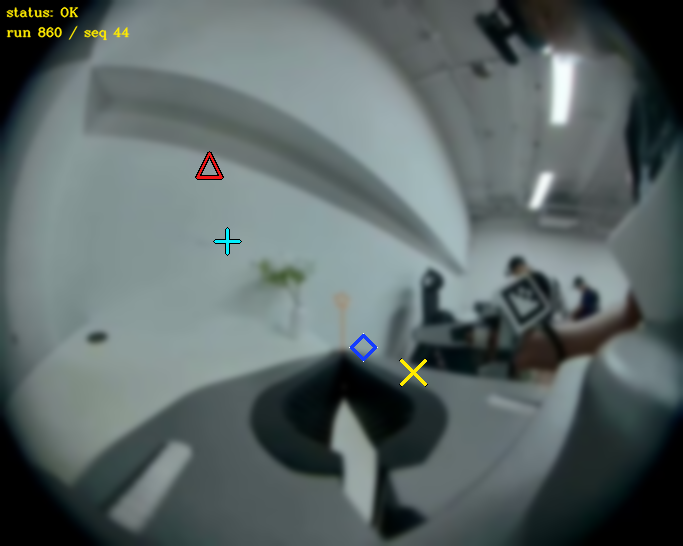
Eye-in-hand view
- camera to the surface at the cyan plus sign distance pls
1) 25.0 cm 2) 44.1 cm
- 2
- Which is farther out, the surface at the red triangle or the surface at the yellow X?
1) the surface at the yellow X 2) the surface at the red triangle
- 2
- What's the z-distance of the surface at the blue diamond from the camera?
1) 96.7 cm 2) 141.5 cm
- 1
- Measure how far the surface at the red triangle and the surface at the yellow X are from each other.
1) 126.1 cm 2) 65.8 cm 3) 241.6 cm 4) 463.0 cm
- 2
